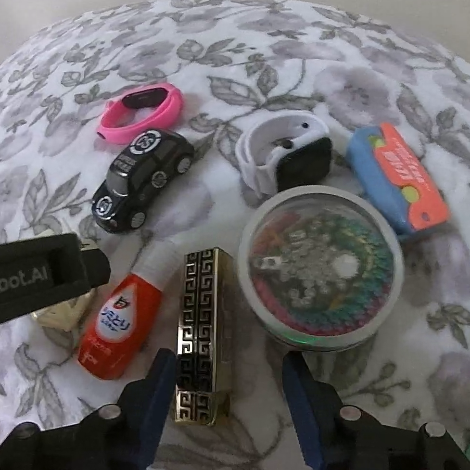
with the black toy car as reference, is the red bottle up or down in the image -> down
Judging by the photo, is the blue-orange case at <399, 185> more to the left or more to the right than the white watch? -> right
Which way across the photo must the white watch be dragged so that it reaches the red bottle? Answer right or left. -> left
